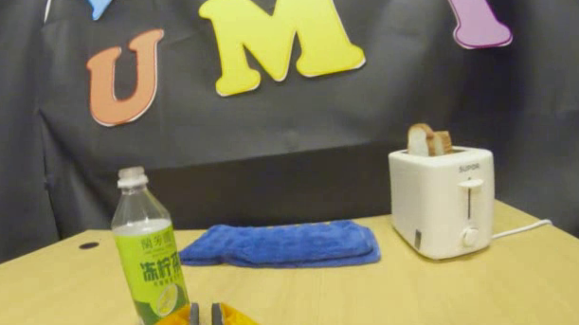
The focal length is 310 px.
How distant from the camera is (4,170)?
0.699 m

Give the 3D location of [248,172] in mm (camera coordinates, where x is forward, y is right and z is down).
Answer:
(674, -90, 26)

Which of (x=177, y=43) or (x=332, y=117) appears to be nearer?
(x=332, y=117)

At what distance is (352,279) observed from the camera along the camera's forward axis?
1.253 ft

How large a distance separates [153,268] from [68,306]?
246 mm

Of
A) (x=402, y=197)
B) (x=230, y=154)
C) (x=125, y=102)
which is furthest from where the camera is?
(x=125, y=102)

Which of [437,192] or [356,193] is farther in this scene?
[356,193]

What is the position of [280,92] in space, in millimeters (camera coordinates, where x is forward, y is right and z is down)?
(646, -15, -171)

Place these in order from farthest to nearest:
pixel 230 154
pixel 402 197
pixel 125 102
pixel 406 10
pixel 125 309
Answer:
pixel 125 102 > pixel 230 154 > pixel 406 10 > pixel 402 197 > pixel 125 309

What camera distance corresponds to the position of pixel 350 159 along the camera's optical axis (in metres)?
0.613

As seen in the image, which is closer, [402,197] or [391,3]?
[402,197]

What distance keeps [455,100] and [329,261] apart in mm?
415

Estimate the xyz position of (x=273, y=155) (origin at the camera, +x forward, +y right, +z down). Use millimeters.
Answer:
(654, -34, -16)

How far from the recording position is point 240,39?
0.664 meters

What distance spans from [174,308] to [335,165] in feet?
1.482

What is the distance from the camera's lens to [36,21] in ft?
2.780

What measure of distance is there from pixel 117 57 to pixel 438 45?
2.840 feet

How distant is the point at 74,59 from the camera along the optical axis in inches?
32.77

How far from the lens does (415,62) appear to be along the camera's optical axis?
0.544 m

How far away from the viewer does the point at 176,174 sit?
0.719m

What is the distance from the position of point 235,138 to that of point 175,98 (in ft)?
0.688

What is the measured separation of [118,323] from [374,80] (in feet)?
2.068

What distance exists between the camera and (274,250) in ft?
1.587
